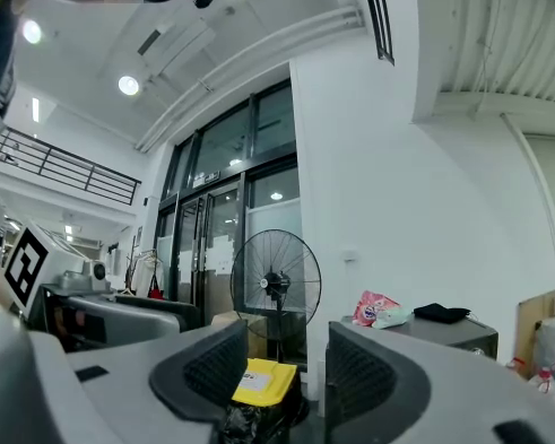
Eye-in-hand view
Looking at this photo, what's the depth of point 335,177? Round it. 151 cm
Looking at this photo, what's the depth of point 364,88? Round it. 162 cm
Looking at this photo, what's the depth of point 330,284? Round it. 126 cm
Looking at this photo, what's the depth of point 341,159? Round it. 153 cm
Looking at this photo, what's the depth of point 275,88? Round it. 297 cm
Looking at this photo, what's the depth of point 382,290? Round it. 107 cm
